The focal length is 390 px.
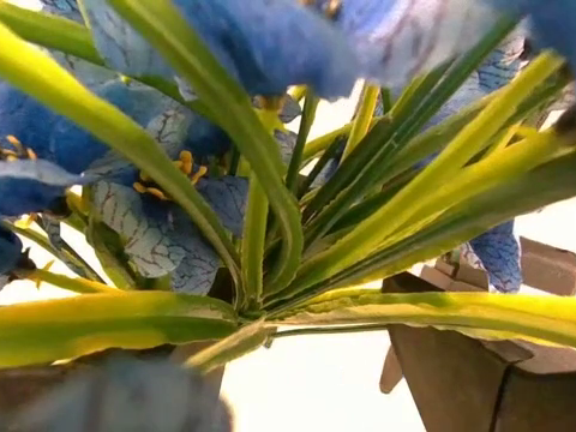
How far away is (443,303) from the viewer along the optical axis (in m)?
0.080

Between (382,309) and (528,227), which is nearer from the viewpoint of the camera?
(382,309)

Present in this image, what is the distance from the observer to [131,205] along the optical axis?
8.5 cm

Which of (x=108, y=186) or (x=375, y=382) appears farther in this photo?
(x=375, y=382)

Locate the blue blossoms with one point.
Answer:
[16,156]

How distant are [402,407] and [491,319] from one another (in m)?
0.255

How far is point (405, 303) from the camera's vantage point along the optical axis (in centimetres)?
8.7

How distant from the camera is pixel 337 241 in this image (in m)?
0.092

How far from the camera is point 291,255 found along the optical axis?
0.291 feet

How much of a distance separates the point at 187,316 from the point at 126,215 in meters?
0.028

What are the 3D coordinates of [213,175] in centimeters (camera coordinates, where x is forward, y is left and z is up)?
(8.9, 1.7, 0.9)

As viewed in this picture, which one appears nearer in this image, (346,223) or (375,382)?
(346,223)

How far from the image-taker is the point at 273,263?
91 mm

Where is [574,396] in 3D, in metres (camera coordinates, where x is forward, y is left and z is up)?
(0.047, -0.034, -0.022)

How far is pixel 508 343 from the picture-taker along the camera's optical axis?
6.6 centimetres

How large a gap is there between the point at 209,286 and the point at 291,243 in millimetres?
23

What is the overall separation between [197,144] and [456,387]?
0.070m

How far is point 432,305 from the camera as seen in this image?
0.267 ft
